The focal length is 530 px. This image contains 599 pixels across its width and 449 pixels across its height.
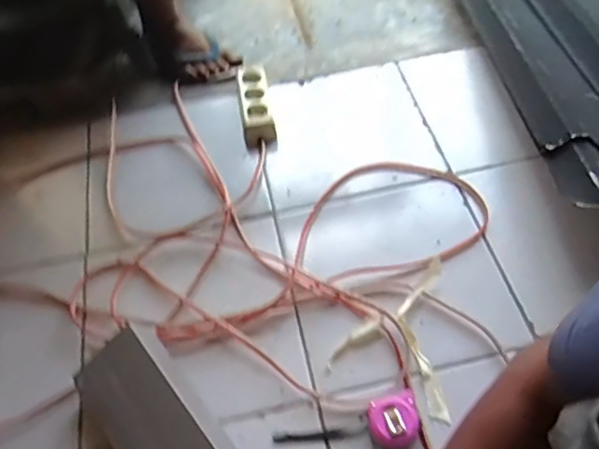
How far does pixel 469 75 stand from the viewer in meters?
0.97

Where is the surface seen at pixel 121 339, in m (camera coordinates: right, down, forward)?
(-0.220, 0.142, 0.659)

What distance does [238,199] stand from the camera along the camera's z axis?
0.86 meters

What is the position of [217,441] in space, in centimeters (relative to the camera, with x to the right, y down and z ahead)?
(-9.1, 23.9, 58.9)

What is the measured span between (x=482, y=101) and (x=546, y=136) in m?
0.16

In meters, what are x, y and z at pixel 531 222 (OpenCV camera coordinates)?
(0.350, -0.004, 0.793)

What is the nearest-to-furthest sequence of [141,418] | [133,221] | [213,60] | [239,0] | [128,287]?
1. [141,418]
2. [128,287]
3. [133,221]
4. [213,60]
5. [239,0]

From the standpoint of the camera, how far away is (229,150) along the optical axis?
92.6cm

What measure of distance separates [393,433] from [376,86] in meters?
0.62

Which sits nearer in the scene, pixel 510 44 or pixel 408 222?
pixel 408 222

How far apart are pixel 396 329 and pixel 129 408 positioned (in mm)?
345

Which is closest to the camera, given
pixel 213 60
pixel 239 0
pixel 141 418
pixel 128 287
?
pixel 141 418

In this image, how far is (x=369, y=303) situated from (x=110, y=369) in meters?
0.34

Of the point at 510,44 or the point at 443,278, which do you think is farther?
the point at 510,44

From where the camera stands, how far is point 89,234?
2.766 ft

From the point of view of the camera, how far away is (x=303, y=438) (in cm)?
64.7

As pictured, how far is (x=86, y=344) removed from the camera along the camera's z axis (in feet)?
2.41

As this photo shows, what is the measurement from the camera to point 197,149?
0.90 m

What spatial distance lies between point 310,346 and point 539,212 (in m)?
0.41

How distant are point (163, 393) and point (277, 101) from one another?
22.92 inches

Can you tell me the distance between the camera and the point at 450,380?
669 mm

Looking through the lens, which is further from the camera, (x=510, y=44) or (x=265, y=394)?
(x=510, y=44)

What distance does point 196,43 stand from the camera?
3.550 feet
